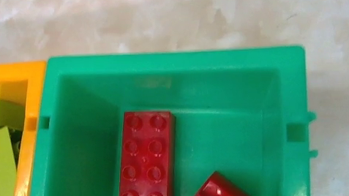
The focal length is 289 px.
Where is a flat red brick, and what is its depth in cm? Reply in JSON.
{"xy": [148, 161], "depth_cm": 18.2}
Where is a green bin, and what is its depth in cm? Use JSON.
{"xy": [230, 83], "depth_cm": 13.5}
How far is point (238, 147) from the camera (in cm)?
18.5
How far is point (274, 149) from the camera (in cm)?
12.9
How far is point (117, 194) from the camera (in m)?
0.202
